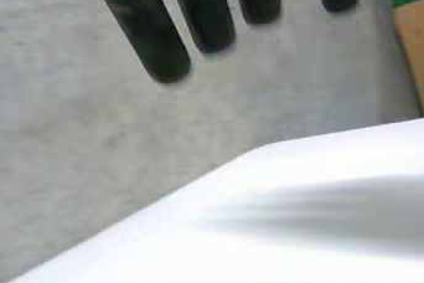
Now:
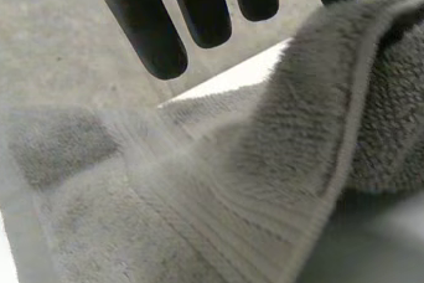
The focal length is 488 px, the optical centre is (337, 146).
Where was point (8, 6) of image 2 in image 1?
out of view
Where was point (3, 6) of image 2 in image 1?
out of view
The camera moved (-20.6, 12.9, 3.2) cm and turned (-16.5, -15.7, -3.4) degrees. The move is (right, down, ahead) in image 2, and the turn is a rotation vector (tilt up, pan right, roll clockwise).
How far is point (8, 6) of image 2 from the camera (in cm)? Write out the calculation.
Match in image 1: out of view, so can't triangulate
Depth ≈ 45.9 cm
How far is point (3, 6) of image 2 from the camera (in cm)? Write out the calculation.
Match in image 1: out of view, so can't triangulate
Depth ≈ 45.7 cm
